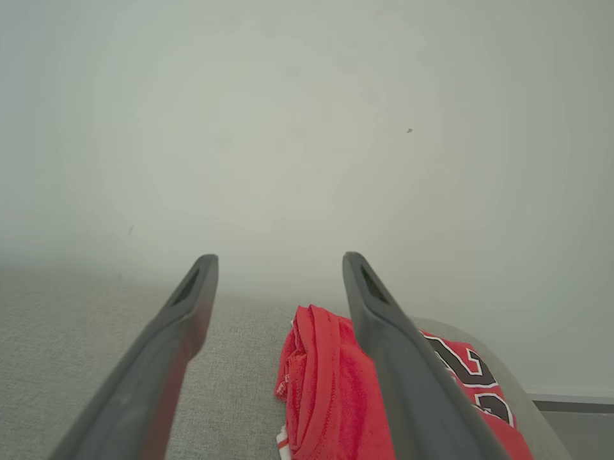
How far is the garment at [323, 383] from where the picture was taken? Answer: 22.3 cm.
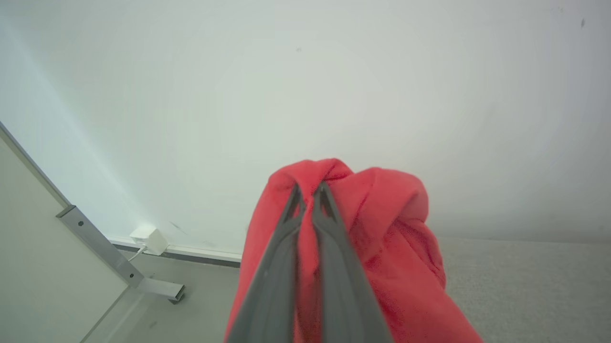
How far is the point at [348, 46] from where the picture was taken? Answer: 32.2 cm.
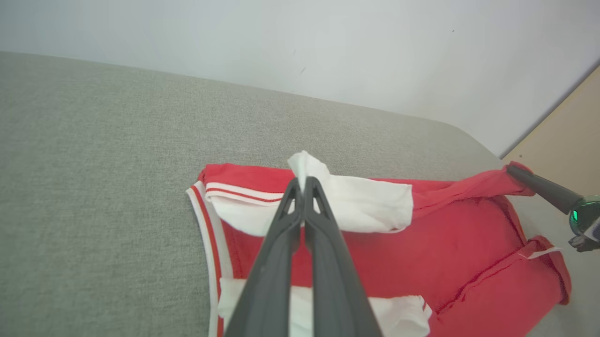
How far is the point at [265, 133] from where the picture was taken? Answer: 26.7 cm.
